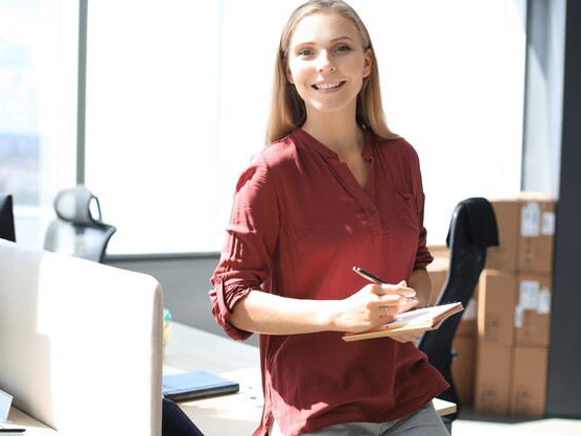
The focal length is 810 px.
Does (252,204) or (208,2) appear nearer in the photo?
(252,204)

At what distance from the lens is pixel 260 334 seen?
56.5 inches

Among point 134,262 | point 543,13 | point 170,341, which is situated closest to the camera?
point 170,341

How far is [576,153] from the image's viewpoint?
459 cm

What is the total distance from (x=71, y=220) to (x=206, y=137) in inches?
56.0

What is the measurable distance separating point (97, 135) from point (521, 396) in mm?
2801

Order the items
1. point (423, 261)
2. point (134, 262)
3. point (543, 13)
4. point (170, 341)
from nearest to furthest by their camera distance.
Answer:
point (423, 261) < point (170, 341) < point (134, 262) < point (543, 13)

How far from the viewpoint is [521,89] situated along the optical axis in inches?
209

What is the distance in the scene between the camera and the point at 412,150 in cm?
166

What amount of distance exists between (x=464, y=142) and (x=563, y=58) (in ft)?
3.18

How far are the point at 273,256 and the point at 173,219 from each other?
10.5 ft

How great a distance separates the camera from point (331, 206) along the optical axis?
1.46 m

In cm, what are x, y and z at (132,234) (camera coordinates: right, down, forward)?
(-87, 9, 446)

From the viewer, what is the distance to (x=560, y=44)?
15.3 feet

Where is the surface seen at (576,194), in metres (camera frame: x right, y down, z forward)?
(1.62, -0.13, 4.61)

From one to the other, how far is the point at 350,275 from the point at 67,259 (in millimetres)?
537

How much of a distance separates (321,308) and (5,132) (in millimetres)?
3255

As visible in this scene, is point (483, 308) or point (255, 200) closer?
point (255, 200)

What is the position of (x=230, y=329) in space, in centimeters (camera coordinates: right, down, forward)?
(-11, 20, 145)

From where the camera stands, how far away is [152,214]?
454 cm

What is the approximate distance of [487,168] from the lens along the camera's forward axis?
17.9ft

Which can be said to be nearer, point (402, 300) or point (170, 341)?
point (402, 300)

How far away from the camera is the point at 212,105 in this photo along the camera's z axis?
15.3 feet
